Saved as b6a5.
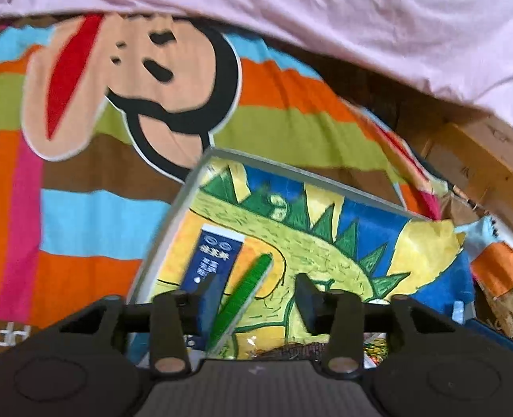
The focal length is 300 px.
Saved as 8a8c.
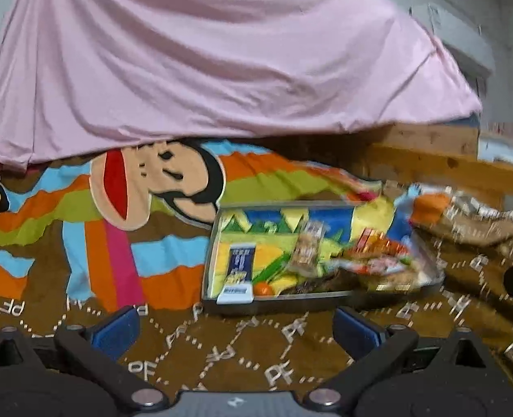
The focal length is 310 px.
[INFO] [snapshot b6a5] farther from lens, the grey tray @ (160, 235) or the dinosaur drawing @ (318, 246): dinosaur drawing
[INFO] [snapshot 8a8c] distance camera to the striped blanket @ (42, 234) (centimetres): 43.3
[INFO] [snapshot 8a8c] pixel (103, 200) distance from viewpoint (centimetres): 52.4
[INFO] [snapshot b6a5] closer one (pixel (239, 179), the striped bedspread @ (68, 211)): striped bedspread @ (68, 211)
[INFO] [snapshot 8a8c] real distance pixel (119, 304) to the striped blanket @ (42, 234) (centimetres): 21.2
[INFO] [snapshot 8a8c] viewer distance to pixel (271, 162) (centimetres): 71.2
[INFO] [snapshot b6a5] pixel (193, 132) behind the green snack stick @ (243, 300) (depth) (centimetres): 9.0
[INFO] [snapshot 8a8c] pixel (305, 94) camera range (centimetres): 74.9
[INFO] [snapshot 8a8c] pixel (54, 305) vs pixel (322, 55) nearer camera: pixel (54, 305)
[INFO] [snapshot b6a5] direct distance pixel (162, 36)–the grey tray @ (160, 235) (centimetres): 29.2
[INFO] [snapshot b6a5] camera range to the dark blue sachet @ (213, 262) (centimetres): 27.3
